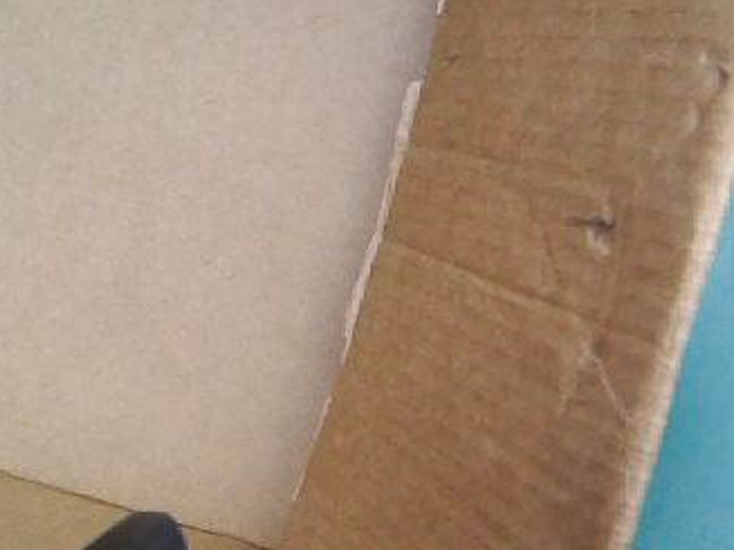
How far back from the lens is the point at x=30, y=72? Use centimetres. Digits only. -> 27.9
Along the viewing direction, how far away is the point at x=263, y=364? Use centimetres. Digits only. -> 27.0
I'd like the distance from the camera to the point at x=250, y=248. Use centimetres. Digits only. -> 27.0
How far is the point at x=88, y=389 located from the point at x=270, y=230? Use centimetres. Digits only. -> 5.9
Give me the range from the camera to the point at x=270, y=230. Use centimetres. Digits only. -> 26.9
I need to know if the point at x=88, y=389 is closer than 60cm to the camera. -> Yes
So how far away from us is the point at x=111, y=212 in this picture? Use centimetres. Digits only. -> 27.6
